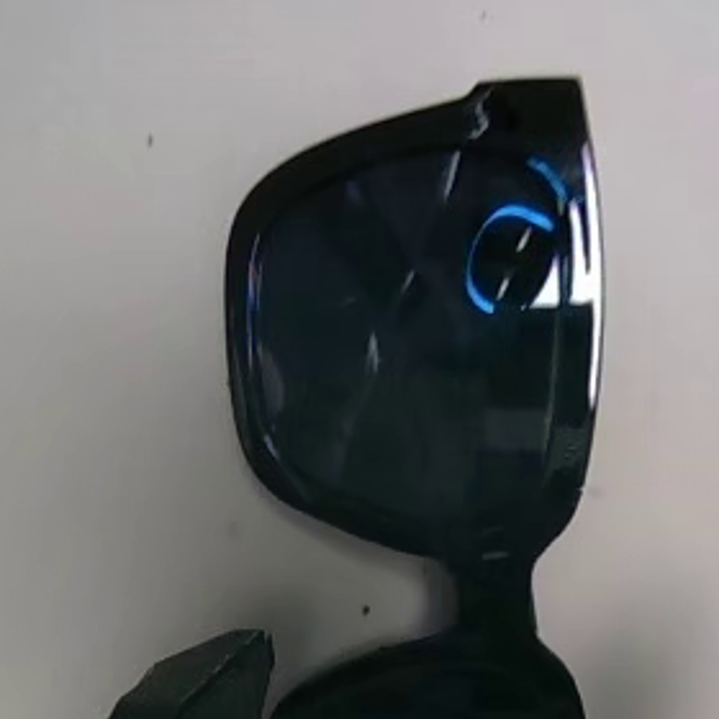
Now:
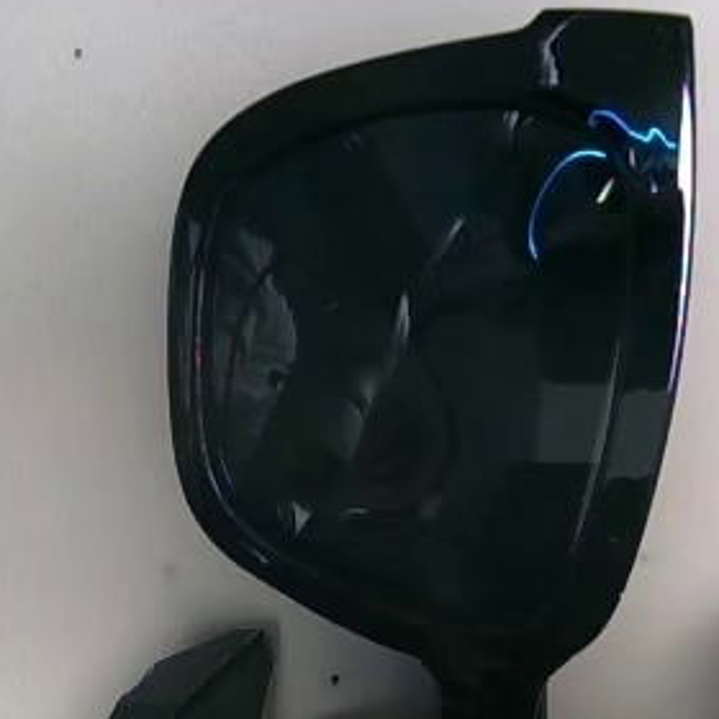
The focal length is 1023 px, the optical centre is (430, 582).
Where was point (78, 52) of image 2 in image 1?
[150, 139]
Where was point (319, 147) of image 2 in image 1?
[324, 193]
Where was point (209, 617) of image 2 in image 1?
[263, 565]
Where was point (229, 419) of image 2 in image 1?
[270, 404]
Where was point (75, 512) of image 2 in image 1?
[157, 486]
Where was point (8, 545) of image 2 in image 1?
[108, 516]
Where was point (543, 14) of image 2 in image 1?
[477, 85]
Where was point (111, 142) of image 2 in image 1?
[174, 202]
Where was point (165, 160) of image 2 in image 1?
[213, 212]
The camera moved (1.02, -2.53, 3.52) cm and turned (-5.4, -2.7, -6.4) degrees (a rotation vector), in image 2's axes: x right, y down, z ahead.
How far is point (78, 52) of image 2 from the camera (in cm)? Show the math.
Same point in image 1: (150, 139)
Lens distortion: small
With the camera's turn undone = (150, 139) rotated by (5.4, 2.7, 6.4) degrees = (247, -2)
Shift in x = 247 − 78 = 169 px
Pixels from centre = 247 − 430 = -183 px
Depth = (focal length × move right − pixels from centre × move ahead) ÷ shift = (1023 × 1.02 − (-183) × 3.52) ÷ 169 = (1043.46 − (-644.16)) ÷ 169 = 1687.62 ÷ 169 = 10.0 cm
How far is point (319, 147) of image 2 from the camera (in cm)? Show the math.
Same point in image 1: (324, 193)
Lens distortion: small
With the camera's turn undone = (324, 193) rotated by (5.4, 2.7, 6.4) degrees = (420, 72)
Shift in x = 420 − 319 = 101 px
Pixels from centre = 420 − 430 = -10 px
Depth = (focal length × move right − pixels from centre × move ahead) ÷ shift = (1023 × 1.02 − (-10) × 3.52) ÷ 101 = (1043.46 − (-35.2)) ÷ 101 = 1078.66 ÷ 101 = 10.7 cm
